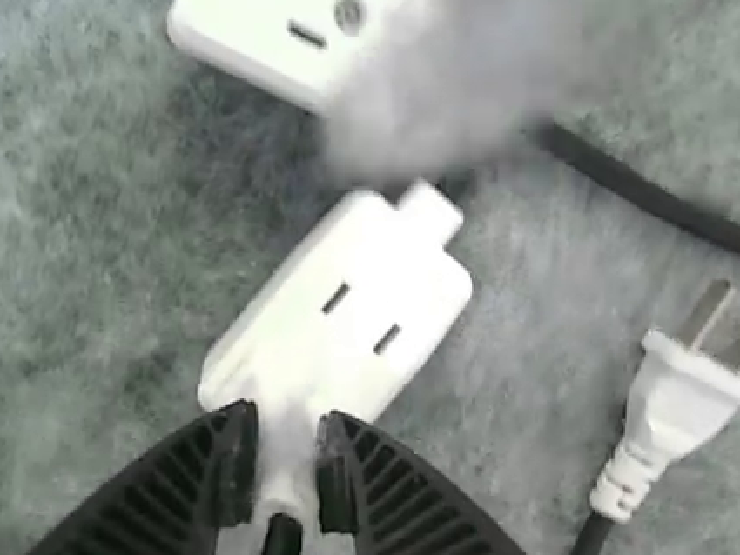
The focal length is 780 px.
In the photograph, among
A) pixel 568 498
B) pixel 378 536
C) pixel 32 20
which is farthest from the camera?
pixel 568 498

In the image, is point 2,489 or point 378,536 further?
point 2,489

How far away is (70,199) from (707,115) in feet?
0.388

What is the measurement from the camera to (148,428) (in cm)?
15.1

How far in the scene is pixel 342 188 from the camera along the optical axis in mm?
145

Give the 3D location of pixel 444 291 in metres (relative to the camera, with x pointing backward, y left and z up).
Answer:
(-0.134, -0.013, -0.002)

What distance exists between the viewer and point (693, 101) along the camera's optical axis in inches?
5.87

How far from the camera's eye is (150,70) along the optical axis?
138 millimetres

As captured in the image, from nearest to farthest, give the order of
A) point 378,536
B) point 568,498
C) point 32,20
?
point 378,536, point 32,20, point 568,498

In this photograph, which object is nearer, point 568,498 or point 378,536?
point 378,536

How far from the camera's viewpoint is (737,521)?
0.168m

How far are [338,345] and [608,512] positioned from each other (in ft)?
0.236

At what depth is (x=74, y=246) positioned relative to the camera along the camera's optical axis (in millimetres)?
142

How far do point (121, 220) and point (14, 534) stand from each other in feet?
0.221

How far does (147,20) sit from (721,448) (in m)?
0.140

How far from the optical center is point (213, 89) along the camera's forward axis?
0.458ft

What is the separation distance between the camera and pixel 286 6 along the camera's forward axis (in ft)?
0.386

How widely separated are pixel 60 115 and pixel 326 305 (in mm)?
58

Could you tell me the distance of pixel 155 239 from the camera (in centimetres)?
14.4

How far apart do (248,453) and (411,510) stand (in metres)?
0.029

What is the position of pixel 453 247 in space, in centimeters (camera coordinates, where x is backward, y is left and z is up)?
(-15.0, -1.6, 0.6)

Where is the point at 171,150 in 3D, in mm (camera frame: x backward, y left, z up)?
(-141, 36, 23)

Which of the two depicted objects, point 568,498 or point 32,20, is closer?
point 32,20
